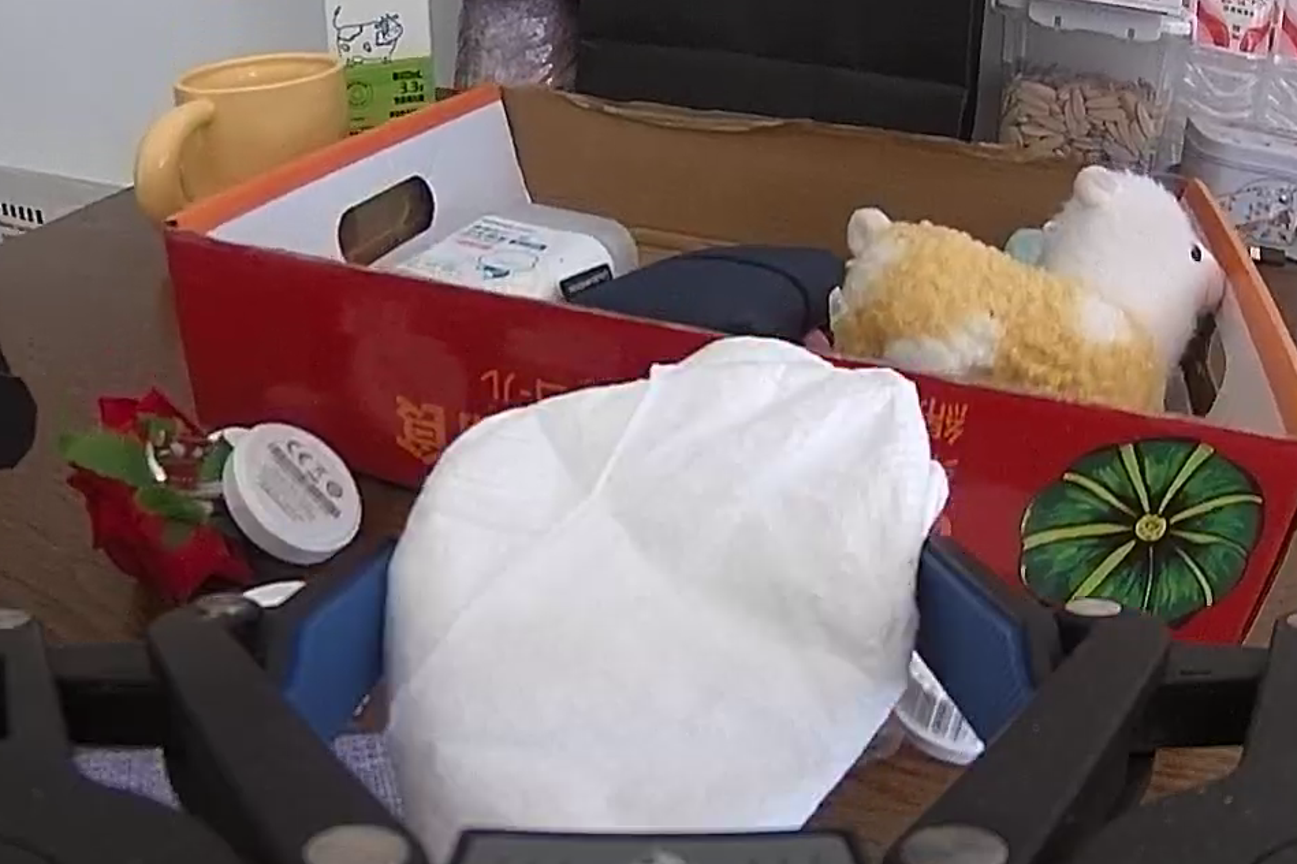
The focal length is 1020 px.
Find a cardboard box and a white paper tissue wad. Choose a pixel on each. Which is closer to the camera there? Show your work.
Cardboard box: pixel (1171, 509), depth ≈ 21.2 cm
White paper tissue wad: pixel (655, 595), depth ≈ 11.7 cm
Compare the depths: 11.7 < 21.2
Answer: white paper tissue wad
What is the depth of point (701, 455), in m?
0.13
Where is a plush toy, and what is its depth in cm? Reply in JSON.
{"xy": [1087, 323], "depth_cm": 26.7}
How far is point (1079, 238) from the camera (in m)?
0.29
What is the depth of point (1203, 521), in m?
0.21
